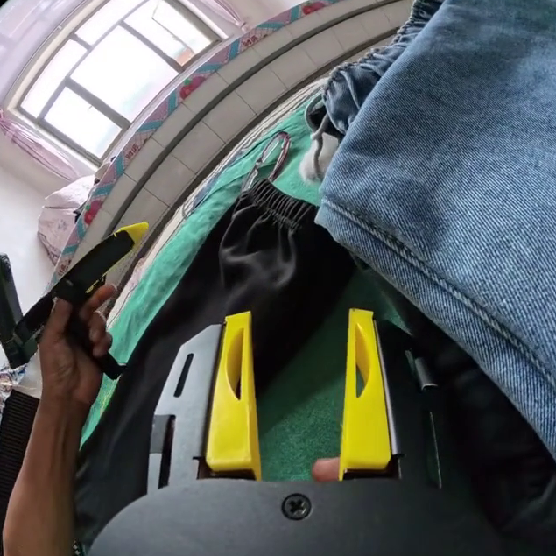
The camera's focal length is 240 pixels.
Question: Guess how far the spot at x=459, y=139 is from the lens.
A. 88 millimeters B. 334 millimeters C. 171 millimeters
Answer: A.

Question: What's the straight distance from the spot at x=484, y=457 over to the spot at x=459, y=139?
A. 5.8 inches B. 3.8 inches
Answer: A.

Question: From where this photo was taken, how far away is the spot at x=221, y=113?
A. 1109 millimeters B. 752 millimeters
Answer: A.

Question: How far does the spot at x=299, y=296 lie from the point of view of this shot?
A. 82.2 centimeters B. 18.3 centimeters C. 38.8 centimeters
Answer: B.

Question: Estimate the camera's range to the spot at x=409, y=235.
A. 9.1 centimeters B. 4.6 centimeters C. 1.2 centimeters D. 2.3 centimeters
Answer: A.

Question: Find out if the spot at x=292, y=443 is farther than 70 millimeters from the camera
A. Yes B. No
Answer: A.

